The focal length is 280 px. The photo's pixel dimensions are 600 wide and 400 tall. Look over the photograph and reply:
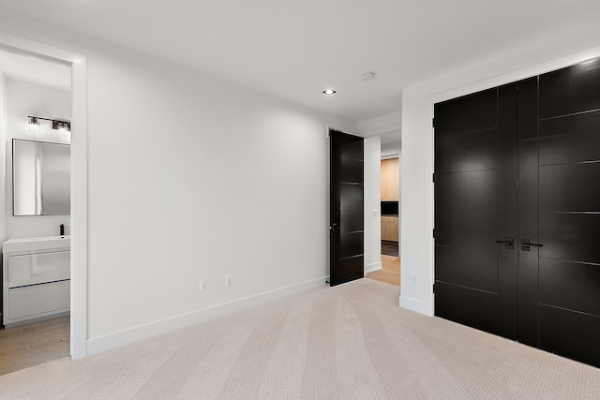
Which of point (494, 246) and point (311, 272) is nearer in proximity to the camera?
point (494, 246)

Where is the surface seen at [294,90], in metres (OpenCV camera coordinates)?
(-0.06, -1.37, 3.51)

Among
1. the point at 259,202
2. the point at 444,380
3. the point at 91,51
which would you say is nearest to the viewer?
the point at 444,380

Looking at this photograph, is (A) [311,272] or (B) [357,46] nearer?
(B) [357,46]

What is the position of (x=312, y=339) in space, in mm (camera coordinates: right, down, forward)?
(118, 1301, 2617)

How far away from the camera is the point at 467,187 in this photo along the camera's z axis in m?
2.94

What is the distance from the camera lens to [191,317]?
2943 mm

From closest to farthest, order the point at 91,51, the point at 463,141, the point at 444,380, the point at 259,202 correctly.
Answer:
the point at 444,380 < the point at 91,51 < the point at 463,141 < the point at 259,202

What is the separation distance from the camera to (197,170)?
3002mm

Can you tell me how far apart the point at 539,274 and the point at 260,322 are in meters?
2.68

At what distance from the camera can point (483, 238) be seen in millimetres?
2844

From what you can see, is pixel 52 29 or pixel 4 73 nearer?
pixel 52 29

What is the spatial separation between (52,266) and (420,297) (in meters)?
4.18

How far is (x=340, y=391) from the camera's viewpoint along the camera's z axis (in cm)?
190

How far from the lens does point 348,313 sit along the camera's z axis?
3242 mm

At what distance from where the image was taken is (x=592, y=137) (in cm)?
221

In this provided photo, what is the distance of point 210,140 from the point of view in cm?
310

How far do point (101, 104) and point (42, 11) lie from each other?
0.69m

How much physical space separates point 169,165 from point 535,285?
3593mm

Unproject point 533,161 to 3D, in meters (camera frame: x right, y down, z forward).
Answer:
(2.09, -0.34, 2.52)

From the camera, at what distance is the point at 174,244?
9.33ft

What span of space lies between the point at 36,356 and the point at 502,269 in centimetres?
425

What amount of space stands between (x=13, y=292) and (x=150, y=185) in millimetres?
1889
